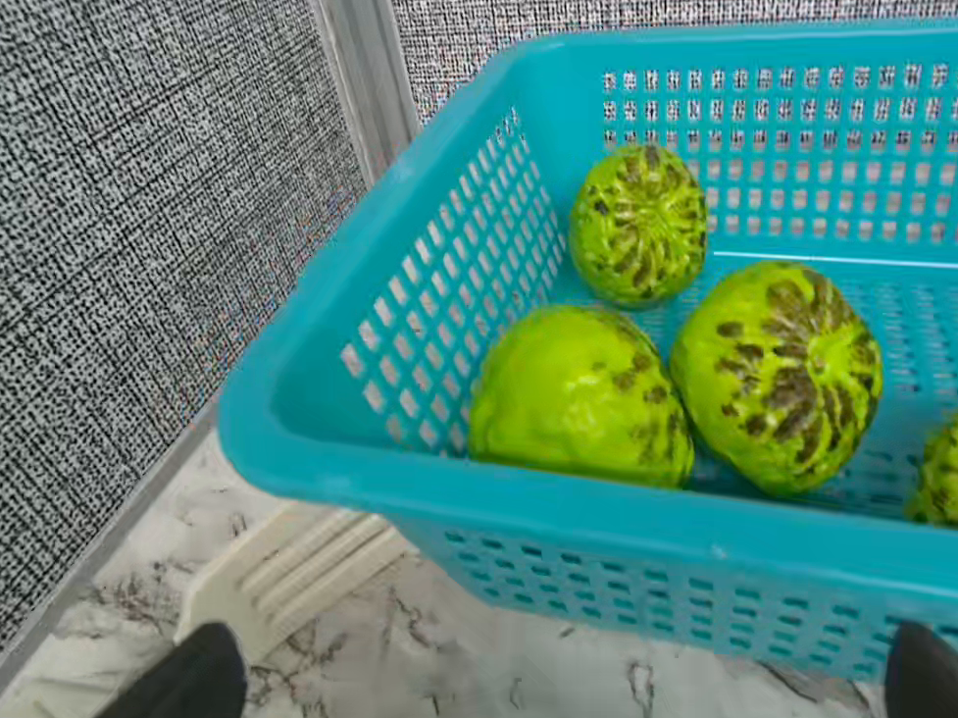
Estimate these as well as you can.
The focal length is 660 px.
How far is the bare custard apple near <639, 214> from me, looking through this camera? Report lengths in centimeters. The estimated depth of the bare custard apple near <639, 214> from the camera is 28.3 centimeters.
How far is the fruit near <777, 365> from me, looking through this camera? Report lengths in centimeters. The estimated depth of the fruit near <777, 365> from the camera is 20.1 centimeters.
Find the true width of the bare custard apple near <639, 214>. Report lengths in centimeters. The bare custard apple near <639, 214> has a width of 6.0 centimeters.
